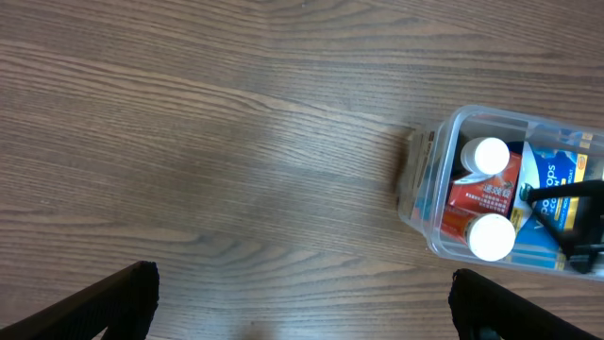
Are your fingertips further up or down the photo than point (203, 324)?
up
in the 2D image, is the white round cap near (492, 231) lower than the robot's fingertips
no
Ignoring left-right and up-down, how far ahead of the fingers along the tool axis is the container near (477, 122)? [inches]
7.4 in
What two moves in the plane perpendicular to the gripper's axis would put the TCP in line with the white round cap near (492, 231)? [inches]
5.3 in to the right, then 2.5 in down
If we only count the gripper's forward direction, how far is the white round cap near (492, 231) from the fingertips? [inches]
4.2 in
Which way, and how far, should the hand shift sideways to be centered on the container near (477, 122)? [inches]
6.0 in to the right
